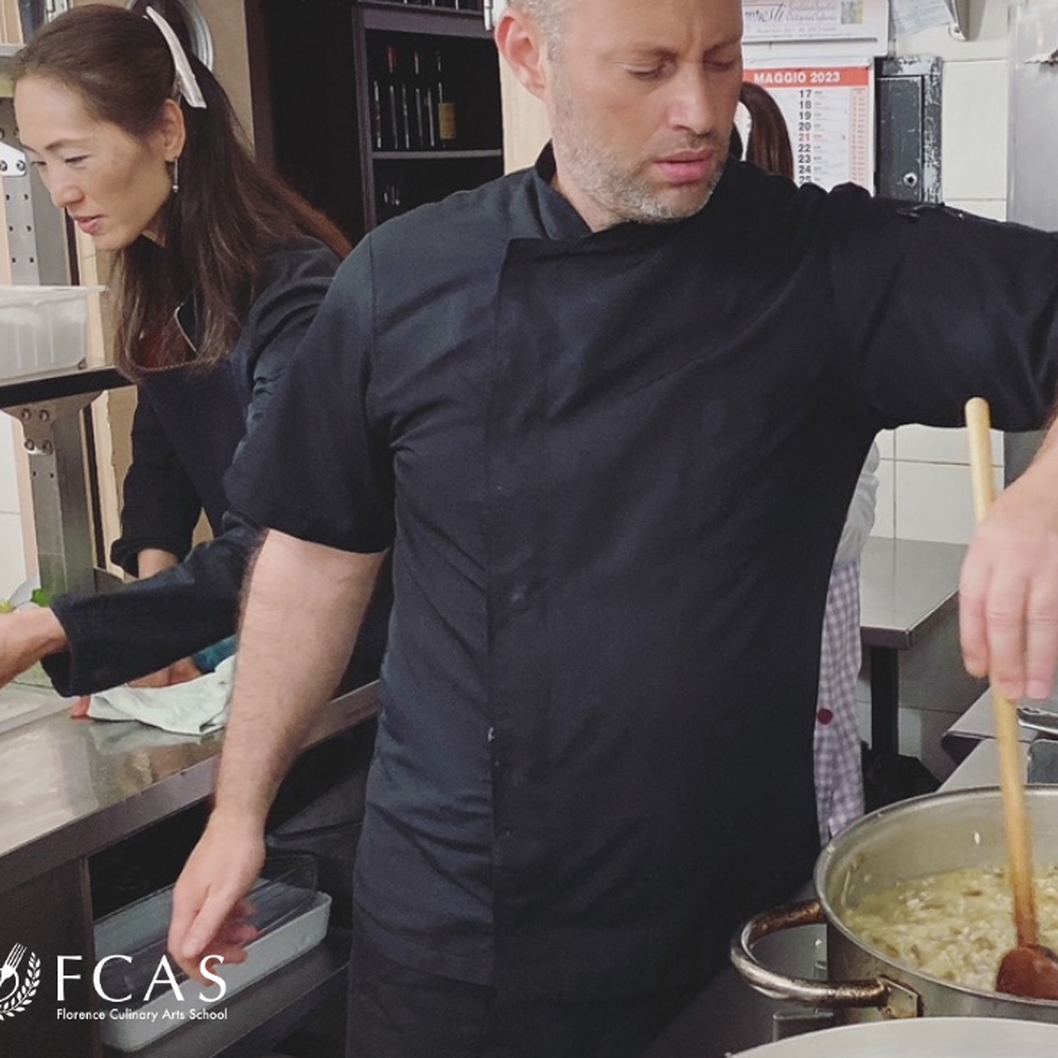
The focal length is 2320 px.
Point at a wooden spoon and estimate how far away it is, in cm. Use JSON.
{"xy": [1028, 947], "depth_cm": 170.5}
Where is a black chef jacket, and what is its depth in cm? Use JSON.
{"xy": [625, 540], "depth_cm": 205.6}
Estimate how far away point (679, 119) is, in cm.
199.7
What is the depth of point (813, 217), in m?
2.110
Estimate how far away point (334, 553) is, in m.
2.238
